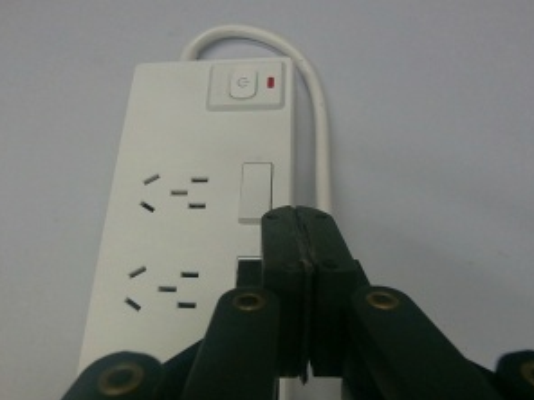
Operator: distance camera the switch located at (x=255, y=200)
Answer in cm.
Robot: 17
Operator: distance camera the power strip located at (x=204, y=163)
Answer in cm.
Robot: 18
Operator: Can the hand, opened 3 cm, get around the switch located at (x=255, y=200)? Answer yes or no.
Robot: Yes
